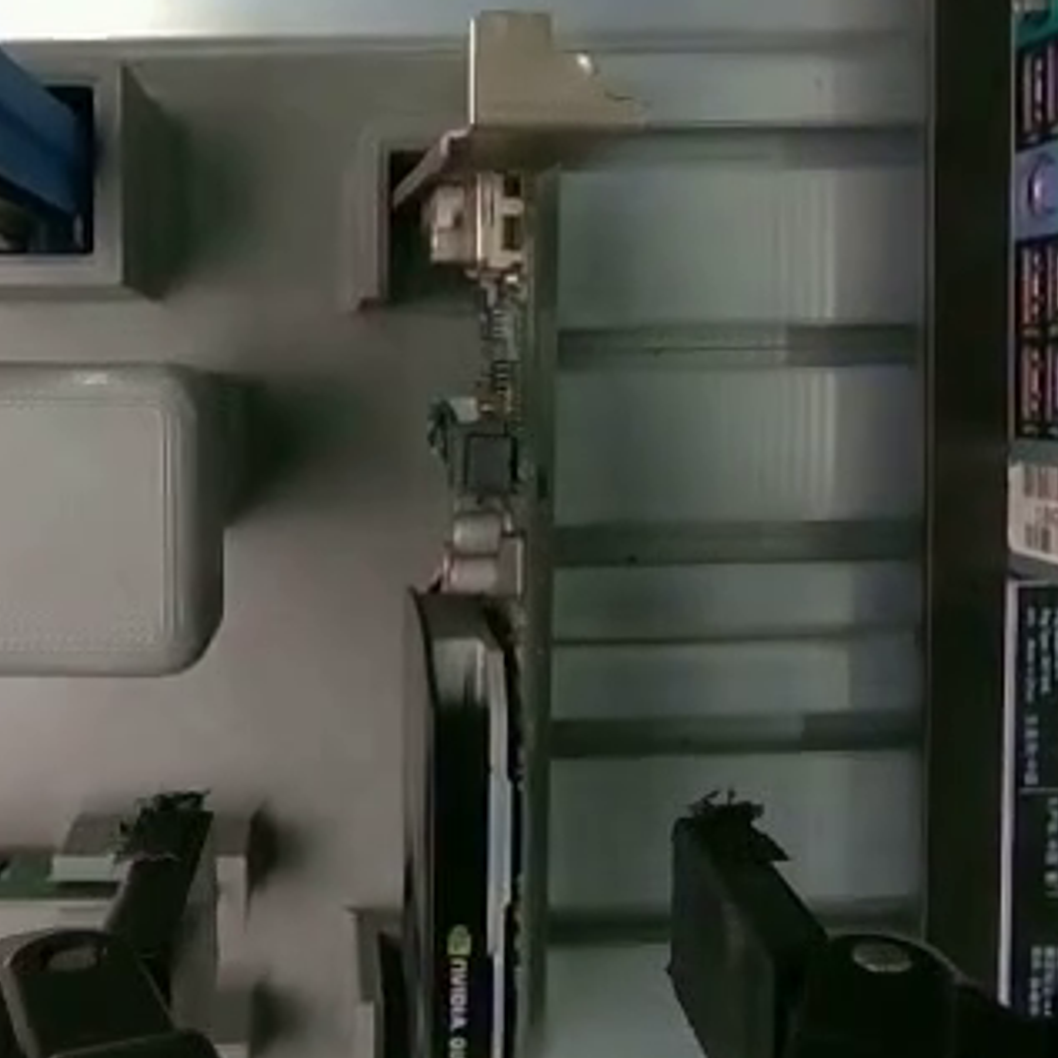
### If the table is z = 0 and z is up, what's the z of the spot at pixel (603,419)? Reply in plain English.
Measured up from the table, the spot at pixel (603,419) is at 0.0 inches.

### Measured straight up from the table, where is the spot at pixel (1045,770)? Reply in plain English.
The spot at pixel (1045,770) is 0.6 inches above the table.

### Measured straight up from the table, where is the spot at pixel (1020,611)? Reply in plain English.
The spot at pixel (1020,611) is 0.6 inches above the table.

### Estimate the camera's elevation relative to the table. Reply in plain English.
The lens's height over the table is 10.4 inches.

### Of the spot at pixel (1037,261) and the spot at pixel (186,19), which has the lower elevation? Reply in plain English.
The one that's lower is the spot at pixel (186,19).

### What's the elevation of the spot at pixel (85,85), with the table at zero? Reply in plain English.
Relative to the table, the height of the spot at pixel (85,85) is 1.7 inches.

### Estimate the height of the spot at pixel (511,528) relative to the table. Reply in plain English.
Measured up from the table, the spot at pixel (511,528) is at 3.1 inches.

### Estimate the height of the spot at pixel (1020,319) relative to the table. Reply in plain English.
Relative to the table, the height of the spot at pixel (1020,319) is 0.7 inches.

